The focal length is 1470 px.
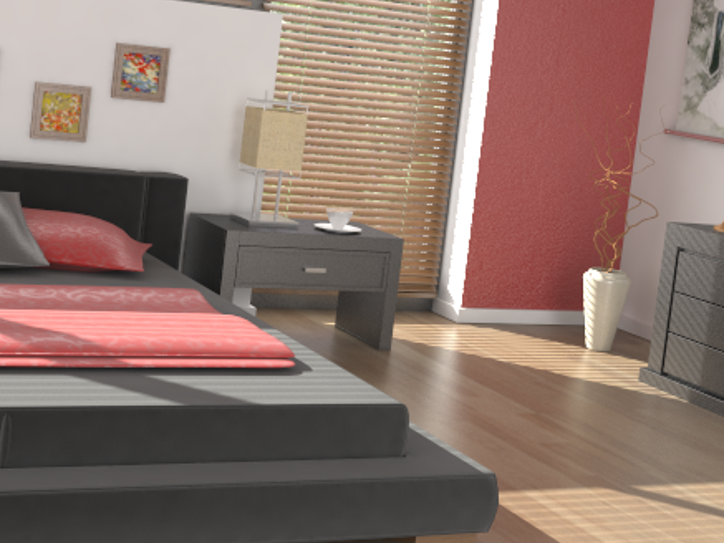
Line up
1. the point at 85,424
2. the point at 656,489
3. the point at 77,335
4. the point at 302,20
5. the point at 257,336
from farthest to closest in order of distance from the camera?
the point at 302,20, the point at 656,489, the point at 257,336, the point at 77,335, the point at 85,424

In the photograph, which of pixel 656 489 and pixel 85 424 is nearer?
pixel 85 424

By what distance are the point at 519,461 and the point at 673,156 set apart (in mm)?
2448

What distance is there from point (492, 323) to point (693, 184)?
1037 mm

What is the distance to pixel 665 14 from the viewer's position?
633 centimetres

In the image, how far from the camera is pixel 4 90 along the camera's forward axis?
517 centimetres

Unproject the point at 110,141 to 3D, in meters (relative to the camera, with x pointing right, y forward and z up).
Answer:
(-0.92, 5.37, 0.48)

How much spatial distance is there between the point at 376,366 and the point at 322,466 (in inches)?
76.3

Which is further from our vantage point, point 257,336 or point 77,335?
point 257,336

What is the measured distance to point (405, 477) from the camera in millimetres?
3294

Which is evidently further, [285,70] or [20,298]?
[285,70]

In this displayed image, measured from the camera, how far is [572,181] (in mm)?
6395

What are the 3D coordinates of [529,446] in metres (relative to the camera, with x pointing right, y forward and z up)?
(0.50, 4.40, -0.52)

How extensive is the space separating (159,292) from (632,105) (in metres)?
2.96

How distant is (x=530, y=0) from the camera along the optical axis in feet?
20.1

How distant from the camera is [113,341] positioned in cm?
352

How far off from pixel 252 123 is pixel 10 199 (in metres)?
1.01

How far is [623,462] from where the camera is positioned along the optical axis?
4335 millimetres

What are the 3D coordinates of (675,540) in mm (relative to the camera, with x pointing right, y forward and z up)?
(775, 3670, -662)

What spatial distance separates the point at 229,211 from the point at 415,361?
0.92 m

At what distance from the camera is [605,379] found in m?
5.45

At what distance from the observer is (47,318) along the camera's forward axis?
12.0ft

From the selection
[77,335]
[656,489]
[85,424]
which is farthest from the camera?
[656,489]
